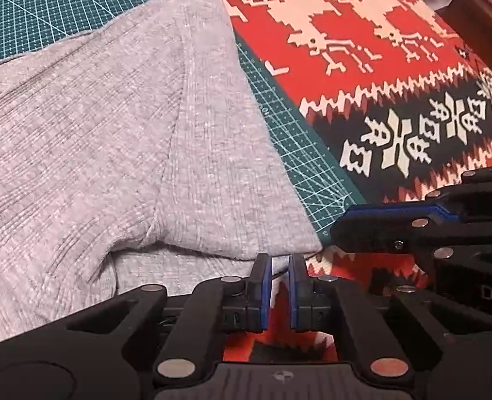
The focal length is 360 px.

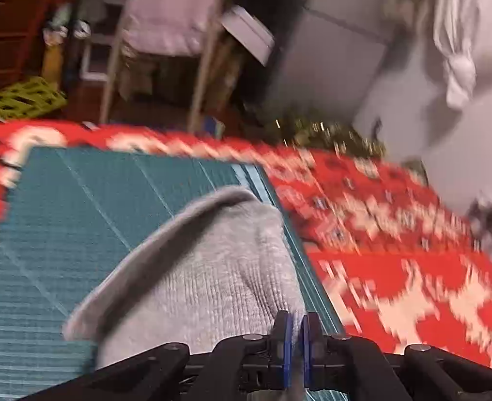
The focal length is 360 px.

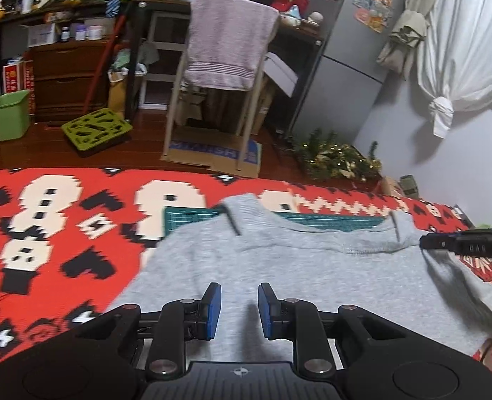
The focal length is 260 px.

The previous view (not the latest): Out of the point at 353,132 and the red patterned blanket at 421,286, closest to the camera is the red patterned blanket at 421,286.
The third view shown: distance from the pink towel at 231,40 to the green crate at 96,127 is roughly 752mm
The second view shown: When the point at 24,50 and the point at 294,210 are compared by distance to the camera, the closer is the point at 294,210.
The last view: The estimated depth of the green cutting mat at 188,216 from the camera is 235mm.
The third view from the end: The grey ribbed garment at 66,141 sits 164mm from the camera.
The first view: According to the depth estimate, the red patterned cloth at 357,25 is 318mm from the camera.
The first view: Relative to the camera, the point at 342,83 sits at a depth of 264mm.
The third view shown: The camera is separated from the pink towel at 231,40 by 805mm.
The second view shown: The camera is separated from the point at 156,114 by 1498mm.
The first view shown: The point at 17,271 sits 127mm from the camera.
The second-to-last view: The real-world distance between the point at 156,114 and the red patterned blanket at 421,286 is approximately 1363mm.
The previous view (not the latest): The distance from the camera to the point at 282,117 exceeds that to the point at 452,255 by 1198mm.
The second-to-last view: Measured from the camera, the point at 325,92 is 1672mm away.
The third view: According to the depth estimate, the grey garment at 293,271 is 204mm from the camera.
